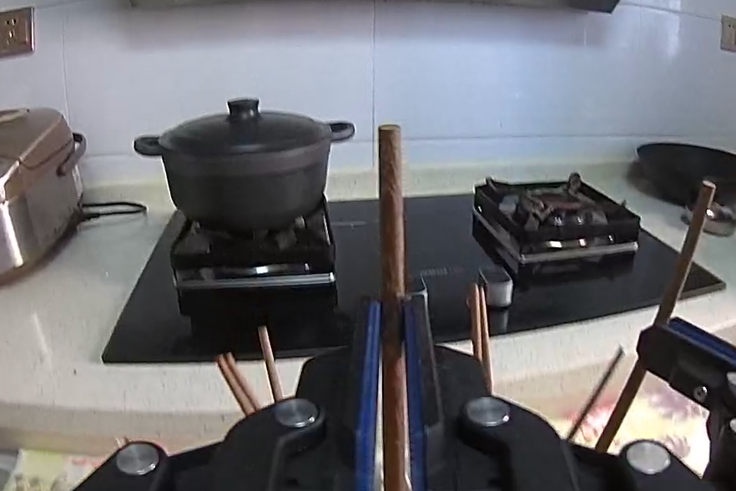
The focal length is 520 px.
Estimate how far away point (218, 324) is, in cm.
54.1
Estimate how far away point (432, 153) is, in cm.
102.8
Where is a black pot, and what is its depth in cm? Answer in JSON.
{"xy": [249, 169], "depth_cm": 57.9}
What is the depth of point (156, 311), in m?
0.556
